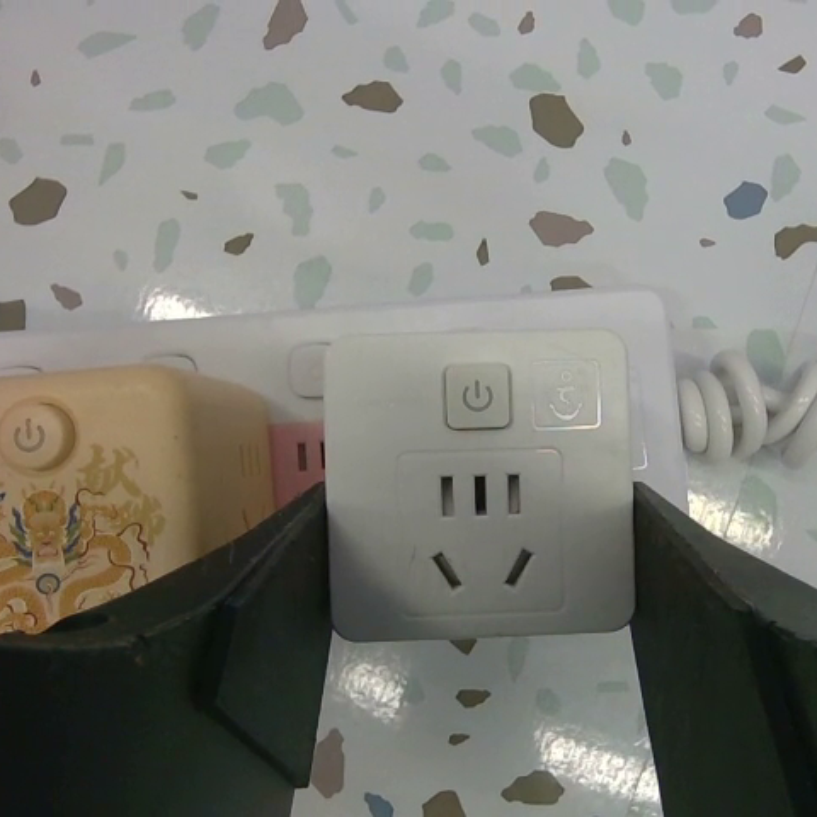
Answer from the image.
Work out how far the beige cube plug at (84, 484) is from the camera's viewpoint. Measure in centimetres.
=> Maybe 12.6 cm.
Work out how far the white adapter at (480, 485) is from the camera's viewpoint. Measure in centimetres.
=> Maybe 12.6 cm.
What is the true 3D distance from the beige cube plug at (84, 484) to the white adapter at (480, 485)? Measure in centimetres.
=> About 7.6 cm, straight-line.
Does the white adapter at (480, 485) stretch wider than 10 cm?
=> no
